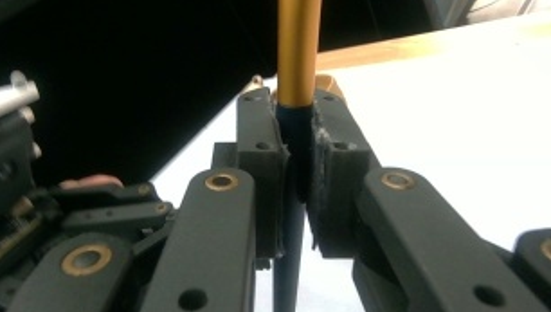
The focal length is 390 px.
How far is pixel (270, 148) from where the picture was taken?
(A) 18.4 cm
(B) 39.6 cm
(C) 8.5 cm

(C)

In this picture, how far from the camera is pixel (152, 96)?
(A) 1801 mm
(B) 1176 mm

(B)

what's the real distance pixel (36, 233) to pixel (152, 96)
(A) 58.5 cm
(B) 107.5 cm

(B)

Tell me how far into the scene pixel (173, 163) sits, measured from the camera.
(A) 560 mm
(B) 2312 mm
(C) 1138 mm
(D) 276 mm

(A)

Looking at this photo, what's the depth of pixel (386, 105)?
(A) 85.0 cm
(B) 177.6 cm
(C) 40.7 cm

(C)

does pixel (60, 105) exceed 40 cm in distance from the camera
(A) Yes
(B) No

(A)

